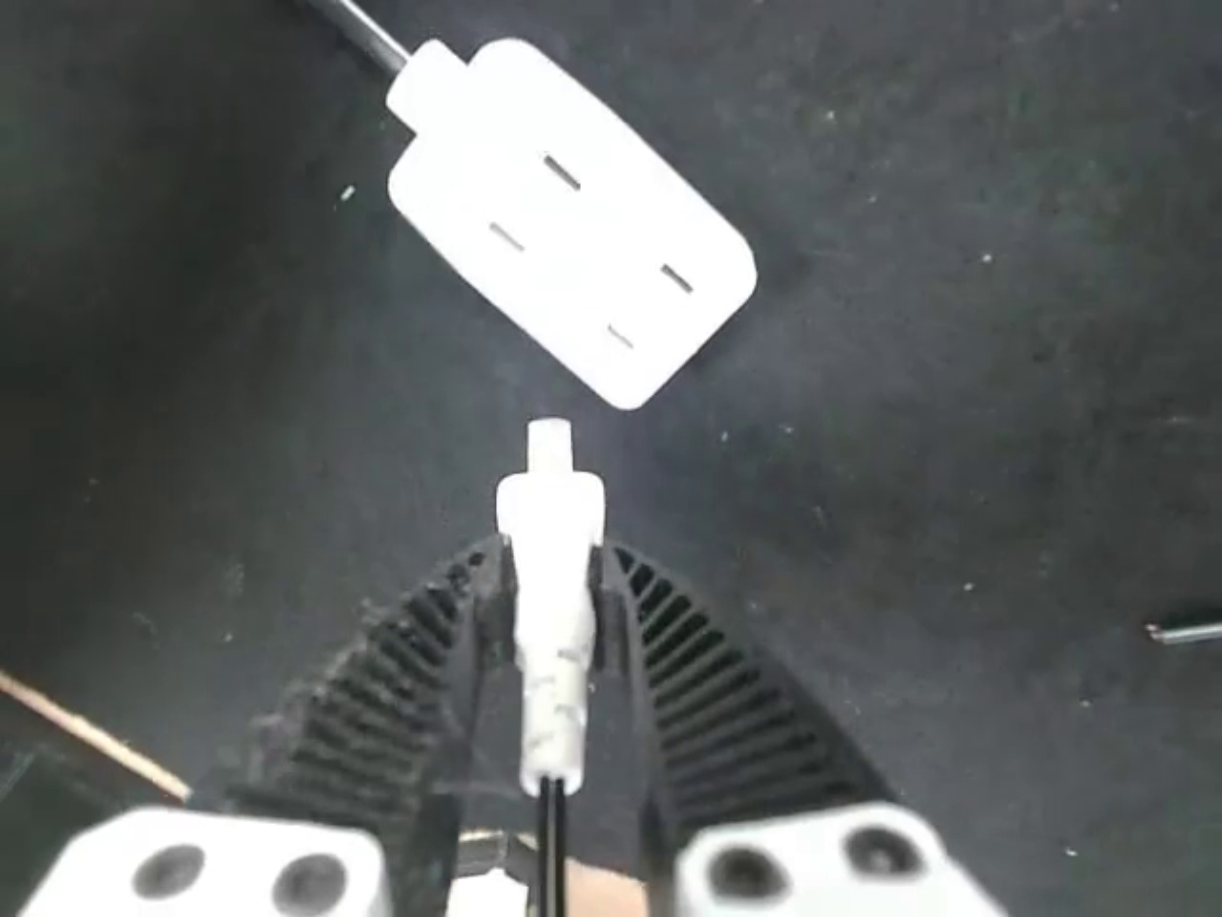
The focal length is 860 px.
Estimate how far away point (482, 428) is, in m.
0.157
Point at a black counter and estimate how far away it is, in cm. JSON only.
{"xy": [993, 438], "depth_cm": 15.3}
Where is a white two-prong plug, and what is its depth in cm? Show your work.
Position in the image: (552, 509)
Opposite edges: (550, 419), (550, 780)
Size in pixels = 780 - 419 = 361 px
Physical size ≈ 5.3 cm
Distance from the camera = focal length * physical size / size in pixels = 860 * 5.3 / 361 = 12.6 cm
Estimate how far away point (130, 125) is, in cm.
13.5
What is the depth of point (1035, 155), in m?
0.132
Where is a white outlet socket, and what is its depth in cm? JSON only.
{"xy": [571, 220], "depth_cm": 13.3}
